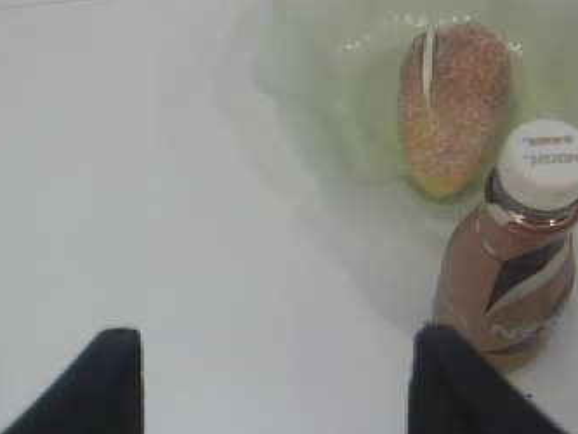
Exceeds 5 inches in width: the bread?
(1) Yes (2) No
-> (2) No
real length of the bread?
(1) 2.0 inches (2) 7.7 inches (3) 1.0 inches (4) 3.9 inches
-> (4) 3.9 inches
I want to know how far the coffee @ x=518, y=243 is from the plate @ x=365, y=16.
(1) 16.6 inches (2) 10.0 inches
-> (2) 10.0 inches
